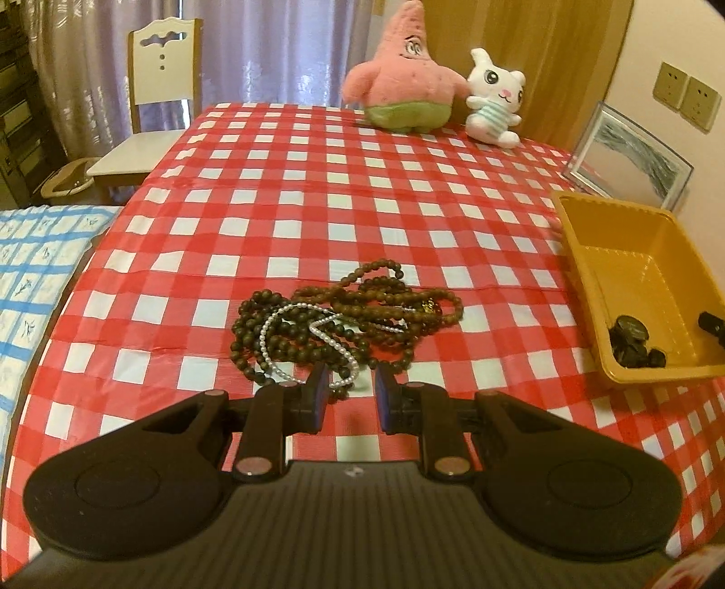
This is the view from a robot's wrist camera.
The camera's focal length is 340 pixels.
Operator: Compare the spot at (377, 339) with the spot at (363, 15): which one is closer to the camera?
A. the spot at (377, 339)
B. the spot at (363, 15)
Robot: A.
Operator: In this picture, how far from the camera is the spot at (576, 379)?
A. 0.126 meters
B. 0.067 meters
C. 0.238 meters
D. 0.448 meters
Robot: C.
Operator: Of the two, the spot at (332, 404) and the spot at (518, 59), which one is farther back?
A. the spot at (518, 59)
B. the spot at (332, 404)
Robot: A.
